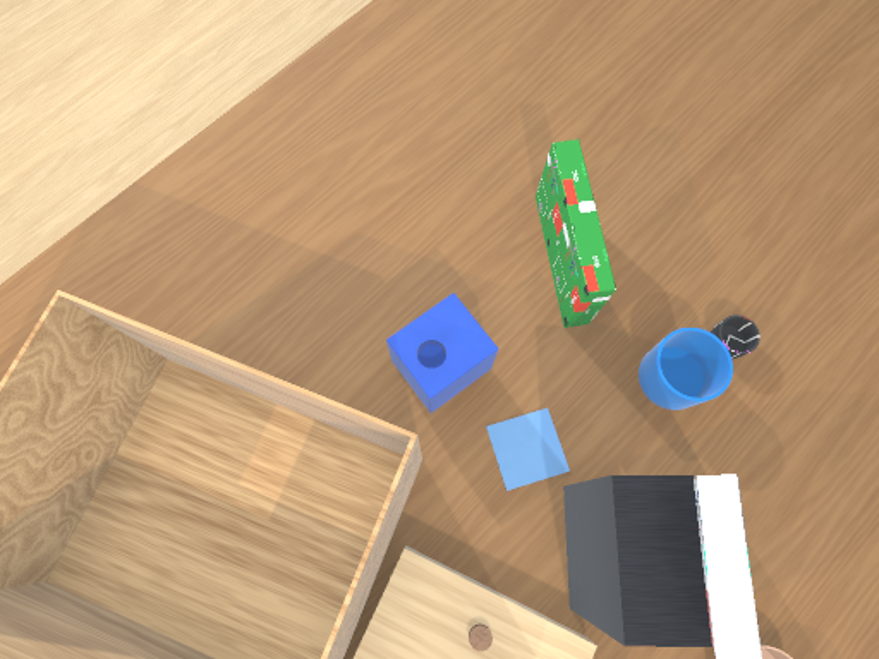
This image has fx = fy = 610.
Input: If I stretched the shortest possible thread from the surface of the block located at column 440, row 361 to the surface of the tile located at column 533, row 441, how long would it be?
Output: 0.035 m
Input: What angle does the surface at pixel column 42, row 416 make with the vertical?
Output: 0°
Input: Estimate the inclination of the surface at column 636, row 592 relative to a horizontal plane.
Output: 0°
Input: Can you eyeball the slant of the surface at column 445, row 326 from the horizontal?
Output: 0°
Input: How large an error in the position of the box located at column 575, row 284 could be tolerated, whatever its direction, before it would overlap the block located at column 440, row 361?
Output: 0.072 m
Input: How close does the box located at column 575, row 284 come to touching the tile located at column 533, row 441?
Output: 0.071 m
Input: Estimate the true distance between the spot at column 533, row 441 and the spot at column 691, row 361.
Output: 0.150 m
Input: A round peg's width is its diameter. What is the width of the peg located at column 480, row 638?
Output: 0.016 m
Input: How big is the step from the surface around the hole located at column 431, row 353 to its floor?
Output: 0.012 m
